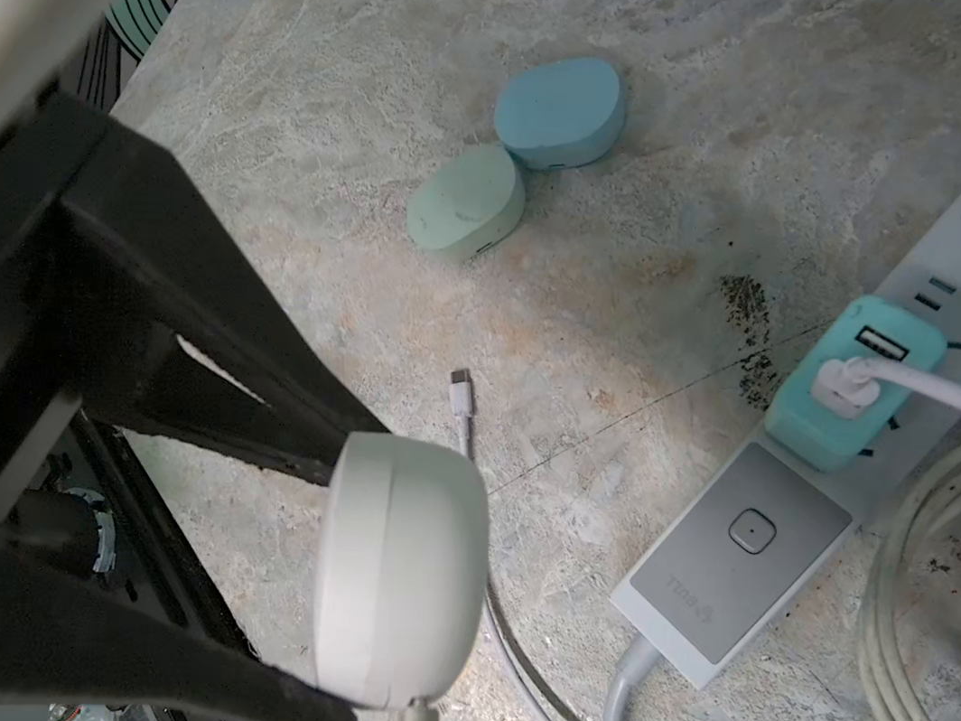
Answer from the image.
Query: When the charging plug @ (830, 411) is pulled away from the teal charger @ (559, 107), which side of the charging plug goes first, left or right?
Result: right
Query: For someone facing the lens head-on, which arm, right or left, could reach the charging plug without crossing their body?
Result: left
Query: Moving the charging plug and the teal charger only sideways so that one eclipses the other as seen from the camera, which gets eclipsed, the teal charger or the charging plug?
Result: the teal charger
